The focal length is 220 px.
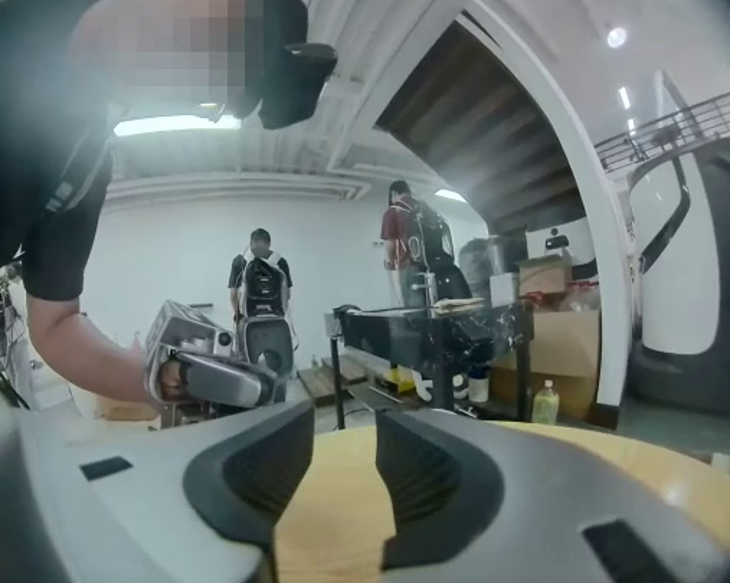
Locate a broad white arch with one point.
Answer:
[559,120]

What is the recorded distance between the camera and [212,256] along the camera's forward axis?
2.38 meters

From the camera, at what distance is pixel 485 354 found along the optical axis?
56.3cm

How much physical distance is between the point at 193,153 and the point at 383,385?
3161mm

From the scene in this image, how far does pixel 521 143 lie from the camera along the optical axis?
5.248ft

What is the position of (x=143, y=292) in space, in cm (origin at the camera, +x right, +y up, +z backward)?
(-273.8, -0.3, -193.9)

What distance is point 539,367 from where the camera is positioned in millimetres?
777

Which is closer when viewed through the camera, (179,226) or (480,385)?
(480,385)

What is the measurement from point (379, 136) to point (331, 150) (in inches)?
26.32

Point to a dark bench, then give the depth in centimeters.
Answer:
[436, 318], 50.6 centimeters

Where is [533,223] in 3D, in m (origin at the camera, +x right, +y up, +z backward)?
(1.260, 0.501, -1.410)

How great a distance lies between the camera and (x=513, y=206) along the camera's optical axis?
2.27 metres

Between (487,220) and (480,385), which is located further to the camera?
(487,220)

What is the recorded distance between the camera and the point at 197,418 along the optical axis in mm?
159

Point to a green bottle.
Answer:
(546, 402)

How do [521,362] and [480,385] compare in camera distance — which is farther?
[480,385]

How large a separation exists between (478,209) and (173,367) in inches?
121.43

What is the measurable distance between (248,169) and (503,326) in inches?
128.60

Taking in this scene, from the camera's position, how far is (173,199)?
6.947 ft

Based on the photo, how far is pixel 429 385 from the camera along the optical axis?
1.04 metres
